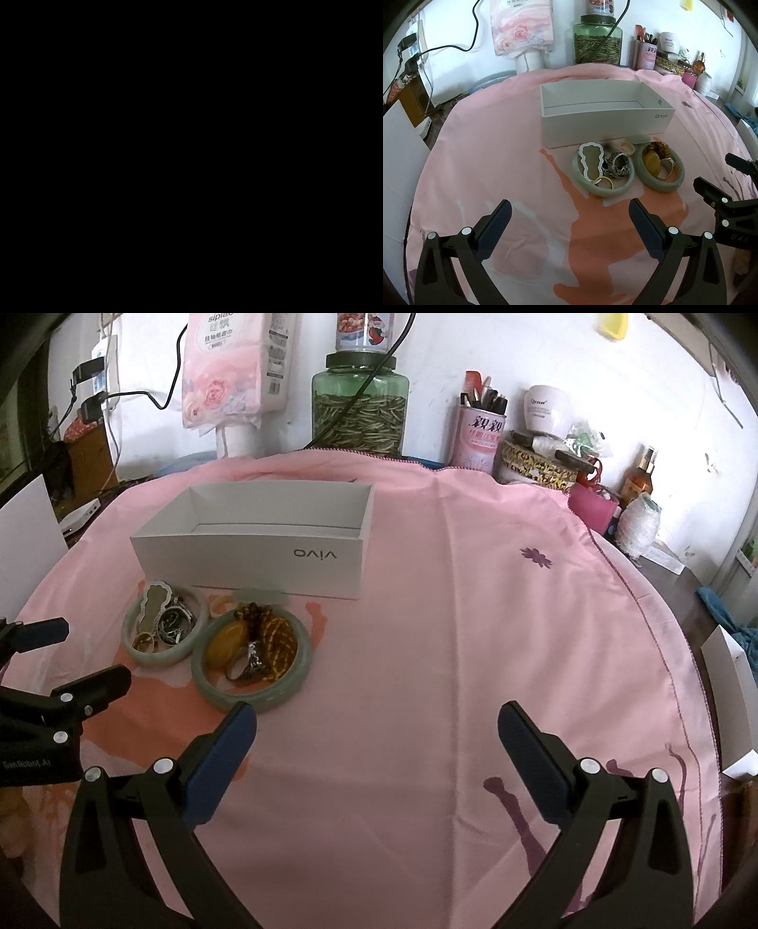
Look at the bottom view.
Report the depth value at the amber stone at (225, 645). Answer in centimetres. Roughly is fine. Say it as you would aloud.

fourteen centimetres

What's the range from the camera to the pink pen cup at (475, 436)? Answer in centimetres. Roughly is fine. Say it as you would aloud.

twenty-nine centimetres

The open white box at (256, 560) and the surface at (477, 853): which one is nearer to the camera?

the surface at (477, 853)

